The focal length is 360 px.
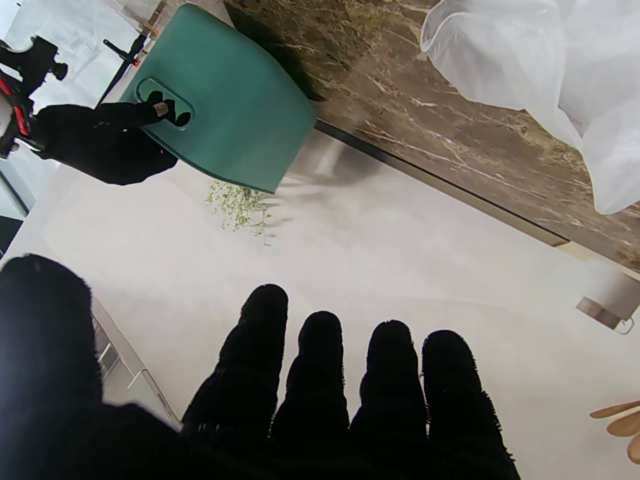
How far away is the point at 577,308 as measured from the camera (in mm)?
512

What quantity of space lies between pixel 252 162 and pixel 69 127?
0.19 metres

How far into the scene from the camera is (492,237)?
574mm

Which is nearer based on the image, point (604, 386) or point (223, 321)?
point (604, 386)

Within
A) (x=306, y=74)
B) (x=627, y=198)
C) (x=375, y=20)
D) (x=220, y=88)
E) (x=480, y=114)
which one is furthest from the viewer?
(x=306, y=74)

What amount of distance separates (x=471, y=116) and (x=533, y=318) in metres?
0.34

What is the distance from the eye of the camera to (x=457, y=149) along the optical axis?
1.333 feet

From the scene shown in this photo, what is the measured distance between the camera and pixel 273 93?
16.31 inches

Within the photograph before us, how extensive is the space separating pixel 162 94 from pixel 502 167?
36.2cm

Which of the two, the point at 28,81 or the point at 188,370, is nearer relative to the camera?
the point at 28,81

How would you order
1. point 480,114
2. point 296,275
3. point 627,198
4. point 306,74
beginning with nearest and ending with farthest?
point 627,198
point 480,114
point 306,74
point 296,275

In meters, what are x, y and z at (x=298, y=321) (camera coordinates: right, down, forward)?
(-0.040, 0.147, 0.650)

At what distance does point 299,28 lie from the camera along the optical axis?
360mm

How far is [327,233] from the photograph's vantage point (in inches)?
26.55

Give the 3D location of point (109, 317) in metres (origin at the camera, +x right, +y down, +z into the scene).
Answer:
(-0.507, 0.185, 0.826)

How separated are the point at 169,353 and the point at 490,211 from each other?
25.61 inches

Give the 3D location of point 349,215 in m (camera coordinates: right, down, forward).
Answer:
(0.050, -0.043, 0.666)

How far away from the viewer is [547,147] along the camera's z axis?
0.989 feet

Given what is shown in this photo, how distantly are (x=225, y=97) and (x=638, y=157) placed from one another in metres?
0.35

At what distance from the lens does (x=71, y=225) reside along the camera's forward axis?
975 millimetres

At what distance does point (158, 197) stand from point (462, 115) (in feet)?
2.46

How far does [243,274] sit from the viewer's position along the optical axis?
0.72 m

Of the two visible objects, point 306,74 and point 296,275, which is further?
point 296,275
